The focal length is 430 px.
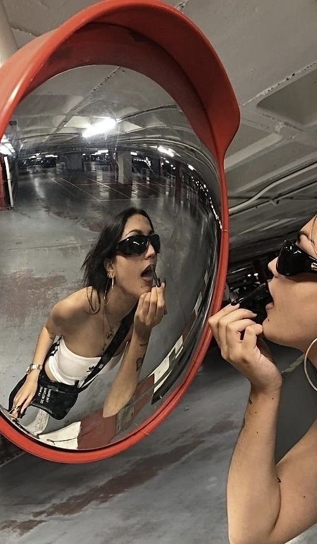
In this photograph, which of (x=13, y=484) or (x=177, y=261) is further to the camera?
(x=13, y=484)

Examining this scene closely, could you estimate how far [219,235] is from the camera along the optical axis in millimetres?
612

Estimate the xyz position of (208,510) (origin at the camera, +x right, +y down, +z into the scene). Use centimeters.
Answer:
(15, 72, 129)

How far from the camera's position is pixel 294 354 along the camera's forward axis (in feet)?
6.36

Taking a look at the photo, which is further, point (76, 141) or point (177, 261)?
point (177, 261)

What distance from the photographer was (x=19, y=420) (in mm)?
458

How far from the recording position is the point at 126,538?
1.21 m

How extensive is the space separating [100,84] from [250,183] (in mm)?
1027

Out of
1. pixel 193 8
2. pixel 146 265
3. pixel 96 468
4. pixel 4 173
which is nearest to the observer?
pixel 4 173

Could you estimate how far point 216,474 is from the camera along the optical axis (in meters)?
1.41

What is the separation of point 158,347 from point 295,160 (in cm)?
101

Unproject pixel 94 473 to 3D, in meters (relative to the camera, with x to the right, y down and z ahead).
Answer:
(-0.23, 0.72, 1.52)

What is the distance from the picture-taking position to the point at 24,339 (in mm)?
436

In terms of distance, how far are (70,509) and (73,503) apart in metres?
0.03

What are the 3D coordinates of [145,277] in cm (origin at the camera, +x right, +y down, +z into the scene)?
(-1, 1, 50)

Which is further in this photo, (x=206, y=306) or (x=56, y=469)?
(x=56, y=469)

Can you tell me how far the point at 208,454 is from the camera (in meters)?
1.51

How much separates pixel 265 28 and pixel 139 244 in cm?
44

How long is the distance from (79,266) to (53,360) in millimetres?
106

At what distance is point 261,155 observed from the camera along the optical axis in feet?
3.94

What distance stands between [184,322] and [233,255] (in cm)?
241

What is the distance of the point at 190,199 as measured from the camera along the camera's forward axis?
0.55 metres

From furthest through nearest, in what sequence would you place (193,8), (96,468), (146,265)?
1. (96,468)
2. (193,8)
3. (146,265)
